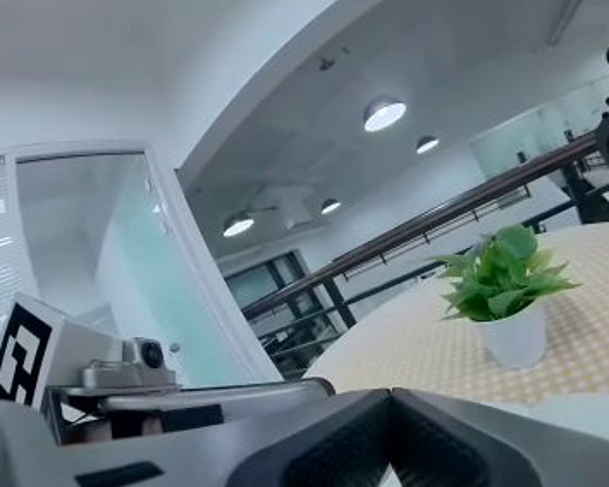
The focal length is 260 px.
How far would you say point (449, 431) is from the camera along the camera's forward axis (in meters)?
0.057

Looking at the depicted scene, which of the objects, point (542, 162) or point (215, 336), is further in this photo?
point (215, 336)

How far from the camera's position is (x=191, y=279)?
5.579 ft

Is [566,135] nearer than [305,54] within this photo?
No

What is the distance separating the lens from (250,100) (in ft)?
5.087

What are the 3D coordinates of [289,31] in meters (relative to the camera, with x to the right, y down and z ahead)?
(-0.145, -1.088, 1.195)

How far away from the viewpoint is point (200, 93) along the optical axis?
1.646m

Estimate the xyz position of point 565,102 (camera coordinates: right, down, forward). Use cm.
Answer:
(478.3, -302.0, 307.0)

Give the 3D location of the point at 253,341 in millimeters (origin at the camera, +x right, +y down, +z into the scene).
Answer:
(-359, 642, 1722)

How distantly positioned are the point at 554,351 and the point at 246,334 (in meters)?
1.718

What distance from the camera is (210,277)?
5.695 feet

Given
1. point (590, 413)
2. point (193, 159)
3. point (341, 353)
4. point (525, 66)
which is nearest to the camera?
point (590, 413)

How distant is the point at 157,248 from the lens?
1810 mm

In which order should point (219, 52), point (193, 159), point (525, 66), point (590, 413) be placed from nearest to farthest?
point (590, 413) → point (219, 52) → point (193, 159) → point (525, 66)

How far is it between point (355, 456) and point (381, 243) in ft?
3.949

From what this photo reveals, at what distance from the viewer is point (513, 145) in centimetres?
393.7

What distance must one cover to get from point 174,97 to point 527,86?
5573 millimetres

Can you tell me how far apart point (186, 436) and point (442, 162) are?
555.3cm

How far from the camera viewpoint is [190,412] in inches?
3.89

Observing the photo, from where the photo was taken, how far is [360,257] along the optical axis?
1303 mm

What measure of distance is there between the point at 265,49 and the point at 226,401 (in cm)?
164.8

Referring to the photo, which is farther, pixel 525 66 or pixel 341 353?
pixel 525 66

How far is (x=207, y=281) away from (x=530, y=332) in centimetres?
174.6
